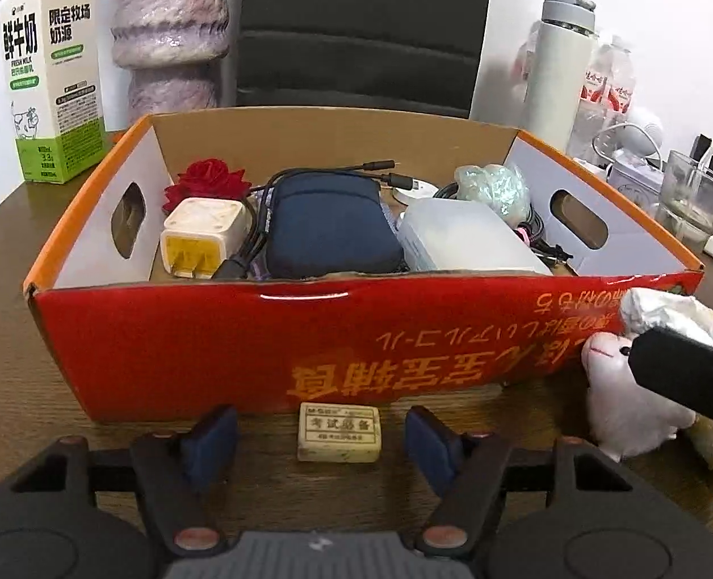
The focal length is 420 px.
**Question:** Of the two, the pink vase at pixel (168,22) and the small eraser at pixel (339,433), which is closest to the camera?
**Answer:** The small eraser.

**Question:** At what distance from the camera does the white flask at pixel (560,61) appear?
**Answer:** 374 mm.

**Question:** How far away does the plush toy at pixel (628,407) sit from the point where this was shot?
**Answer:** 147 mm.

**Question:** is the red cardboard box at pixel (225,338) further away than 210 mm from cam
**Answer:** No.

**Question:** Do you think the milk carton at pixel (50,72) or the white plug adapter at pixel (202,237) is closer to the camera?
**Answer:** The white plug adapter.

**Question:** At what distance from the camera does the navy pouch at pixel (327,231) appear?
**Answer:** 217 mm.

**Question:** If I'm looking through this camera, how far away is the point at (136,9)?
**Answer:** 307 mm.

